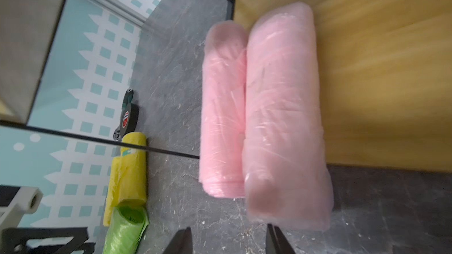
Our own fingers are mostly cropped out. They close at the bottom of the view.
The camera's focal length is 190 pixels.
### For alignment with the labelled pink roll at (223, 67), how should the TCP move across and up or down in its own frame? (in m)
left by 0.004, then up by 0.063

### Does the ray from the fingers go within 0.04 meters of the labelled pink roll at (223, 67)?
no

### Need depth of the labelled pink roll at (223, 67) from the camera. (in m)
0.162

